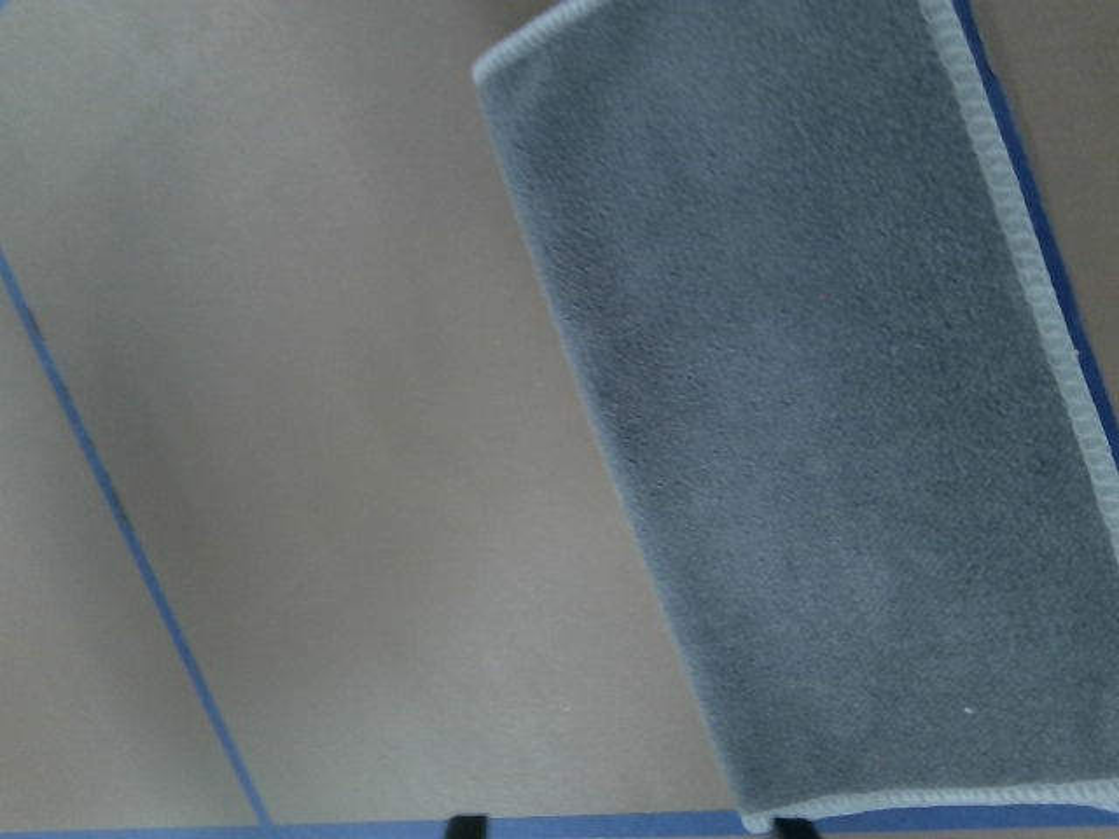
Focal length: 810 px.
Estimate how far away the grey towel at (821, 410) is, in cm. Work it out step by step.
True size ≈ 13.8 cm
Endpoints: (618, 481), (1064, 327)
Size in pixels = √((1064 - 618)² + (481 - 327)²) = 472 px
Distance = focal length × true size / size in pixels = 810 × 13.8 / 472 = 23.7 cm
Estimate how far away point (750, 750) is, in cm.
28.0
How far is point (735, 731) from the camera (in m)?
0.28
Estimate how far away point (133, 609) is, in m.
0.45
